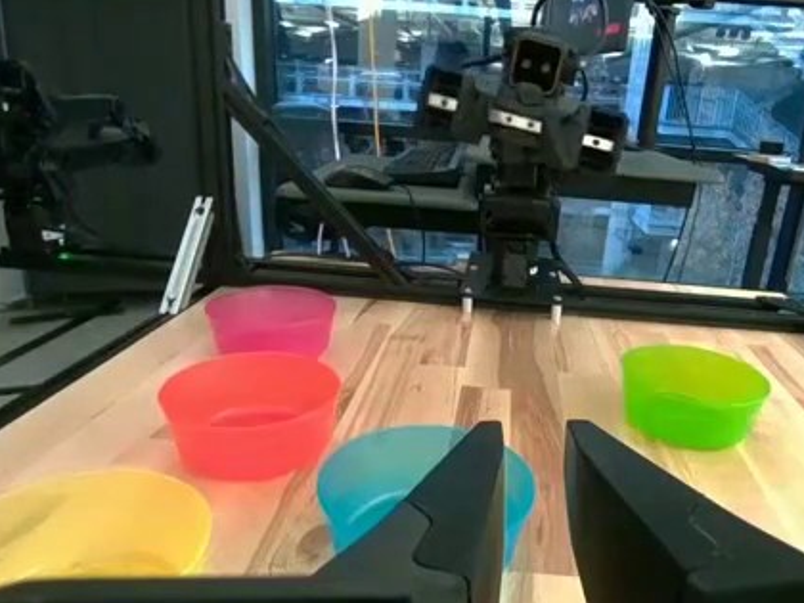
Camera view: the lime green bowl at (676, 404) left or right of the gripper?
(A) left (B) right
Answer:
B
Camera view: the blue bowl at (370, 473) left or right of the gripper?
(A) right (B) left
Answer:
B
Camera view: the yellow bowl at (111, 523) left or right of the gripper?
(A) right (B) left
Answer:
B
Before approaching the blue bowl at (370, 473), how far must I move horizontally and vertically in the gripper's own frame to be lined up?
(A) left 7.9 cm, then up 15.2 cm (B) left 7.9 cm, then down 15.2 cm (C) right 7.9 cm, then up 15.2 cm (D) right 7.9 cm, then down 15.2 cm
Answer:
B
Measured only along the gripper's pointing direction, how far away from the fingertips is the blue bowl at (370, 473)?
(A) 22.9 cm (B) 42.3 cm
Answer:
A
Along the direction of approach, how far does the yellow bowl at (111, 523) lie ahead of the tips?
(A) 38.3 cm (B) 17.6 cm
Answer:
B
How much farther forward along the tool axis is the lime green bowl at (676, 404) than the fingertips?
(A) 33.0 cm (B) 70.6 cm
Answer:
A
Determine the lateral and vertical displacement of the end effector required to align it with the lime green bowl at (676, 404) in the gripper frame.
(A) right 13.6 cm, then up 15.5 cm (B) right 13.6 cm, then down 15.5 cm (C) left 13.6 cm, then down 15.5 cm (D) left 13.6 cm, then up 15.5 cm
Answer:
B
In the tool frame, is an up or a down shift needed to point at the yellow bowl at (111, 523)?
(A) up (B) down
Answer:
B
